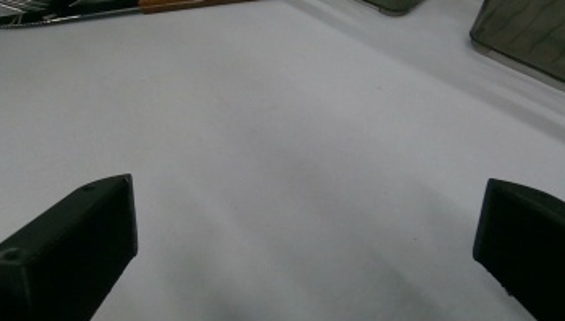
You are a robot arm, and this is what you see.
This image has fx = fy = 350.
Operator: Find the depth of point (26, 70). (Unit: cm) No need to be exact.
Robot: That's 19 cm.
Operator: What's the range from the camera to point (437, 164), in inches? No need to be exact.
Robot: The camera is 6 in from point (437, 164).
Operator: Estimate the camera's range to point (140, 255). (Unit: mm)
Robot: About 125 mm.
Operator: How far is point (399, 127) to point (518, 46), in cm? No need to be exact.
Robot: Estimated: 7 cm.
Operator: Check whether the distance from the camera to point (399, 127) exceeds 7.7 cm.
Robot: yes
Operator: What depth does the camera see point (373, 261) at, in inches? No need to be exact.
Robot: Maybe 5 in.
